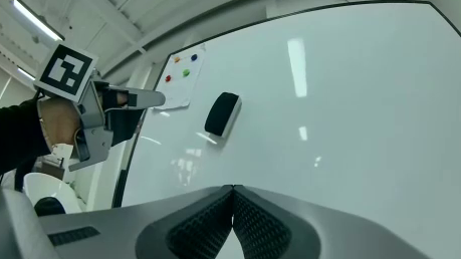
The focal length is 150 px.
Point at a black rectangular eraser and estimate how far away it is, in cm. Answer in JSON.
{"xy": [219, 121], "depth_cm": 35.0}
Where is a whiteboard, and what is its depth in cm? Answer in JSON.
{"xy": [365, 158], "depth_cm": 21.1}
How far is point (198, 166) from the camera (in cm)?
34.9
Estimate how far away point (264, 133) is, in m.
0.319
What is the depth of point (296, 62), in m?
0.370
